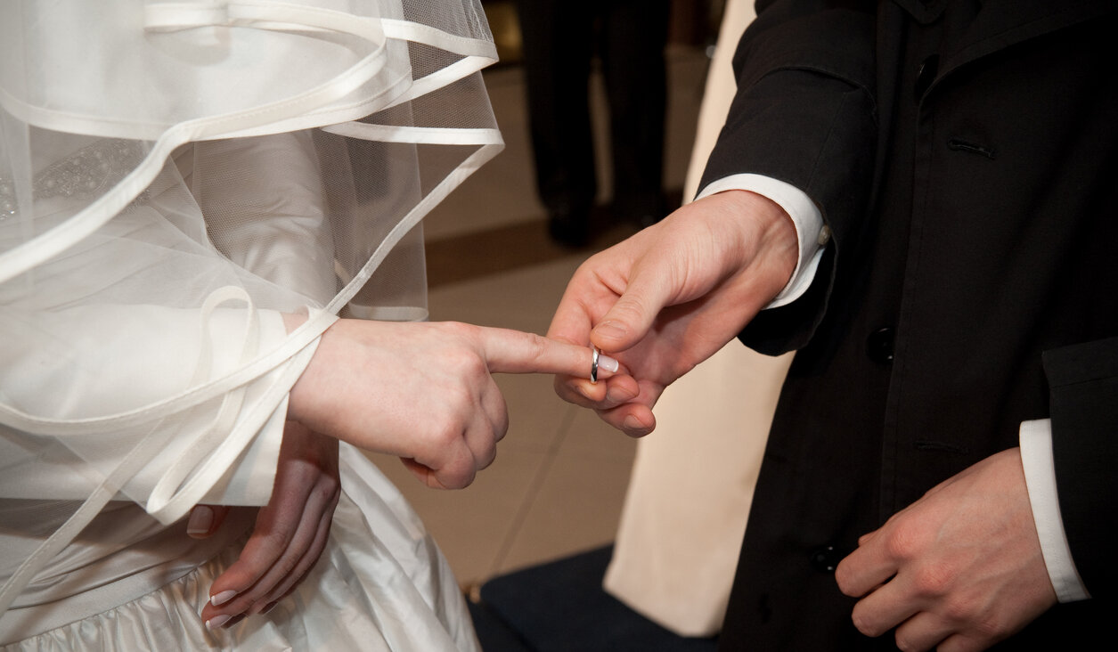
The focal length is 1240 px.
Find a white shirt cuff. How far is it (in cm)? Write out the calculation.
Position in the image: (1048, 509)
Endpoints: (1030, 421), (1068, 600)
Apparent size = √((1068 - 1030)² + (600 - 421)²) = 183 px
Actual size ≈ 8.5 cm
Depth = focal length × actual size / apparent size = 1240 × 8.5 / 183 = 57.6 cm
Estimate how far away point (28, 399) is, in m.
0.51
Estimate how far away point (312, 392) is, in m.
0.54
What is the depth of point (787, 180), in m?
0.69
